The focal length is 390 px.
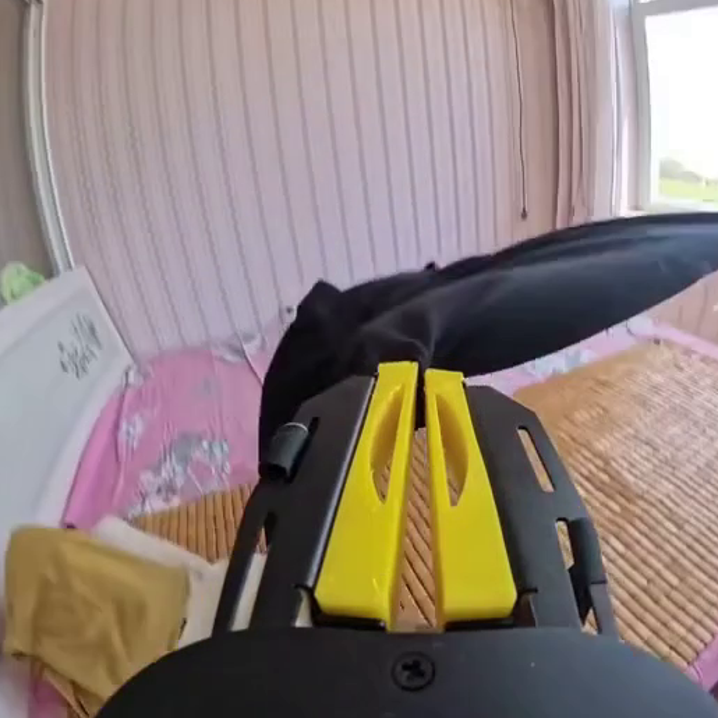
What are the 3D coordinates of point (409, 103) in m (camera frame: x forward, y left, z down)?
(2.112, -0.252, -1.572)

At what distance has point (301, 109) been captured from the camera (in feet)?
6.497

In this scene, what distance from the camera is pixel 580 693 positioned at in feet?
0.122

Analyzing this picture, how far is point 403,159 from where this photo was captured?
221.3 cm

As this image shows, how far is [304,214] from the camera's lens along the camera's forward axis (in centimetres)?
217.4

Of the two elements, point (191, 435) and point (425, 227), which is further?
point (425, 227)

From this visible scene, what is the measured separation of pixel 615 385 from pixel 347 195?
1.764 m

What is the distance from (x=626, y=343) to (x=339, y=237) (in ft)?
5.434

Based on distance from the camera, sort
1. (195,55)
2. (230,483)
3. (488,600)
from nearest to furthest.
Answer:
(488,600)
(230,483)
(195,55)

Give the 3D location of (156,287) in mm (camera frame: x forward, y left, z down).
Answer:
(2068, 1148, -392)

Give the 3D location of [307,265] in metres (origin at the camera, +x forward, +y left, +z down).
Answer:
(2.278, 0.312, -0.545)

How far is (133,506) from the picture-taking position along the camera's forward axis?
109.0 centimetres

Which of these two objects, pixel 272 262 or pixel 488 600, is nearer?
pixel 488 600

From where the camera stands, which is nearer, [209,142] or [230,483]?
[230,483]

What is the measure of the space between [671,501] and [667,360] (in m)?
0.816

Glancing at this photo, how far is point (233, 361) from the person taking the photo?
1.959 meters

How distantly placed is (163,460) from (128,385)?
0.810m

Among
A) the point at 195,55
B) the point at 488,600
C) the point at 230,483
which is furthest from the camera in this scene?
the point at 195,55

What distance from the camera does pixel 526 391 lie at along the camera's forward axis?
49.49 inches

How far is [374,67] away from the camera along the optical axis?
1.990 m

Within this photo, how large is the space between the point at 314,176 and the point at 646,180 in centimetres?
223.2

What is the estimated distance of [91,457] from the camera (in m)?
1.319

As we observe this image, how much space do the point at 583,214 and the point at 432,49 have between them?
146.6 cm
